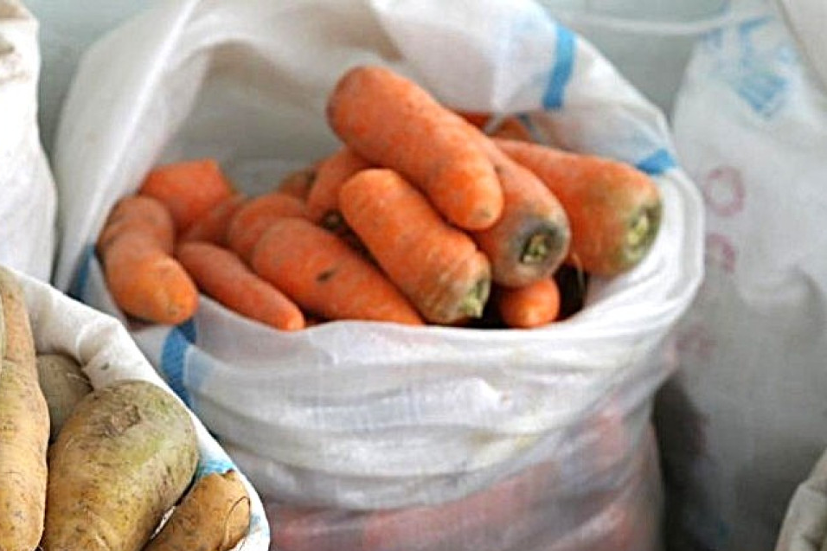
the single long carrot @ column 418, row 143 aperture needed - 0.06 m.
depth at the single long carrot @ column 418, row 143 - 1.74 m.
